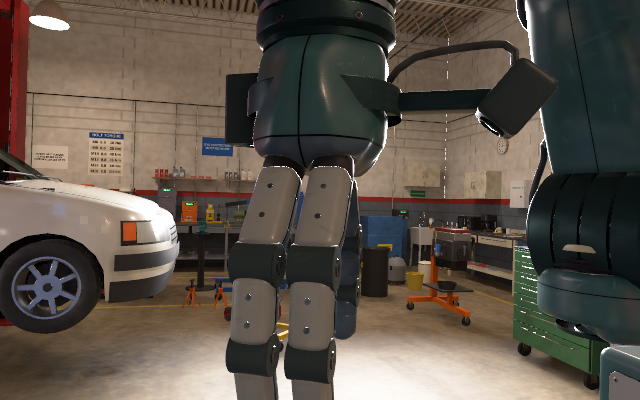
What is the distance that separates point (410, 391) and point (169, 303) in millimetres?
3640

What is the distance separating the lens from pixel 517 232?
7.691 m

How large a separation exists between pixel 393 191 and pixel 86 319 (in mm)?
6641

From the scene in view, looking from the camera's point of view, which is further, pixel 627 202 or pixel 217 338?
pixel 217 338

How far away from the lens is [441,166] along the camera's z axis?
33.490ft

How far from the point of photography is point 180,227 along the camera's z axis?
826.6 cm

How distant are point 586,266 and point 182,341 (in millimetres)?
4459

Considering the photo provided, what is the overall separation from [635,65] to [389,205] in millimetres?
9701

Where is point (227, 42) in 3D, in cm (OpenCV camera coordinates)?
(-185.2, -315.4, 910.4)

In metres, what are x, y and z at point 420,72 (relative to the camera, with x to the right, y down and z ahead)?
(2.229, -2.828, 10.082)

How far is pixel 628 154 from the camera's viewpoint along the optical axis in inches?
13.01

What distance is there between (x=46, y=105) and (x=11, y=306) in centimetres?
676.2

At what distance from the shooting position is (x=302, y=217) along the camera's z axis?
0.150 meters

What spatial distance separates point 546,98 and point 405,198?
10.004m

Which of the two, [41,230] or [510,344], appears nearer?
[41,230]

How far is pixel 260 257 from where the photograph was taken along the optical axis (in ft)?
0.469

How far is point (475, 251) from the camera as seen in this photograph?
8.968 metres

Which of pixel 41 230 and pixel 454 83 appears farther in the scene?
pixel 454 83

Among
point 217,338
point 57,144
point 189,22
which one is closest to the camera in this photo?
point 217,338

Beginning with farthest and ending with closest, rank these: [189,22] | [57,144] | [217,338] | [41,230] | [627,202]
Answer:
1. [189,22]
2. [57,144]
3. [217,338]
4. [41,230]
5. [627,202]

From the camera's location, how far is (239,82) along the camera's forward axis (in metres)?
0.199

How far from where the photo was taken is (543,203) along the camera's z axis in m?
0.360

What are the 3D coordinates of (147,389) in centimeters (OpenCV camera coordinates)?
(-122.4, 134.5, 322.6)
